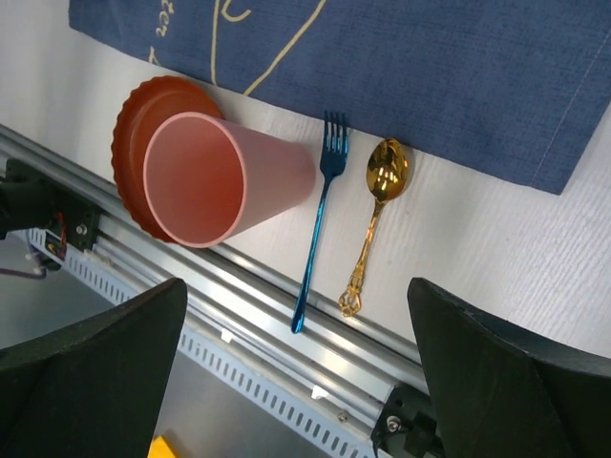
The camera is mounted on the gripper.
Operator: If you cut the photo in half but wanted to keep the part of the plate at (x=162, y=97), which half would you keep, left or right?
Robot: left
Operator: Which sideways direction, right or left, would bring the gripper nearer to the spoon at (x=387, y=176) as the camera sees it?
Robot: right
